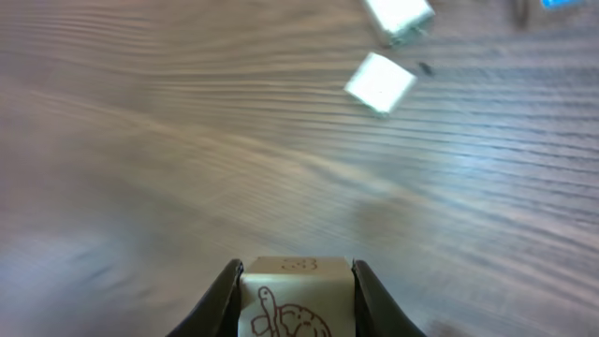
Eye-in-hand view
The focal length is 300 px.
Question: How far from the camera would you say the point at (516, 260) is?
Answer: 19.6 cm

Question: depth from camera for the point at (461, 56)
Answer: 21.3 cm

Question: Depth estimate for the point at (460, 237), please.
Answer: 20.7 cm

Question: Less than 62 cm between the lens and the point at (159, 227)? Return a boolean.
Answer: True

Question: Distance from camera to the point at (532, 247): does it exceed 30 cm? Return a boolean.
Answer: False

